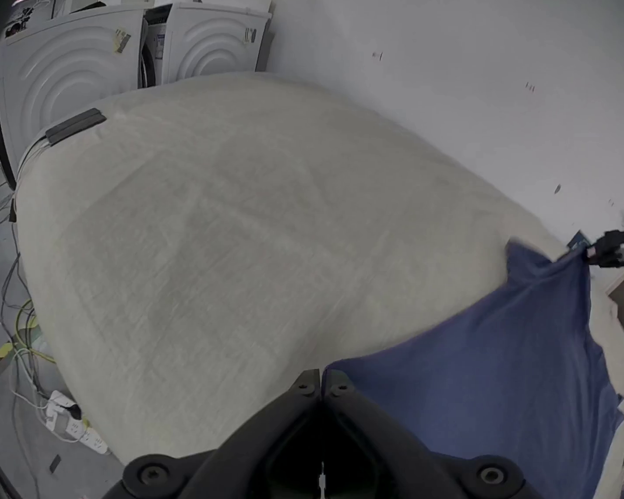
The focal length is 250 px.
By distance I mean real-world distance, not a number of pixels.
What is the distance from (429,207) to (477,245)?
0.115 meters

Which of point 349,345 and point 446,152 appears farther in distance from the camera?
point 446,152

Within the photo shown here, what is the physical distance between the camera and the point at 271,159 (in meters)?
0.390

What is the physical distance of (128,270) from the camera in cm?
19.8

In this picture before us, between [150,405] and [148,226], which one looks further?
[148,226]

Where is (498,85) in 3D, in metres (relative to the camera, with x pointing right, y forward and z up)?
(0.727, 0.659, 0.672)

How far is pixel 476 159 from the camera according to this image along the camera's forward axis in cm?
87.0

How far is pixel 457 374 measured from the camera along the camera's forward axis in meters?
0.206

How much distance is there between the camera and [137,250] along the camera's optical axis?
215 mm

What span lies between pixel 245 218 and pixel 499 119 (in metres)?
1.069

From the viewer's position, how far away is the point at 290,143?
450 millimetres

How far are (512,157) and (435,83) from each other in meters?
0.445

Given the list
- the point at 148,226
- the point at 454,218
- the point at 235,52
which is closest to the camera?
the point at 148,226

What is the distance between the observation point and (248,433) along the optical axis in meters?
0.059

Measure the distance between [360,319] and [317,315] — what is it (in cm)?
4.3

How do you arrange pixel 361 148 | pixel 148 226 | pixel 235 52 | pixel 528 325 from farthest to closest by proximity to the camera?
pixel 235 52 → pixel 361 148 → pixel 528 325 → pixel 148 226

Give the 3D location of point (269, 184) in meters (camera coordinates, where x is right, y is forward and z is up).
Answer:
(-0.059, 0.339, 0.091)

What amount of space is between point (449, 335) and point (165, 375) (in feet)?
0.911

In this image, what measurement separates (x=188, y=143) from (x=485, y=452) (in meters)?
0.592

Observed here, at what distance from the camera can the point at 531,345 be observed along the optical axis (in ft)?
0.804

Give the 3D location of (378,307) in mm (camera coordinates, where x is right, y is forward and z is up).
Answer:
(68, 244, -59)

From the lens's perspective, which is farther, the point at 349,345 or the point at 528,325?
the point at 528,325

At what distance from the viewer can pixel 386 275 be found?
278 millimetres
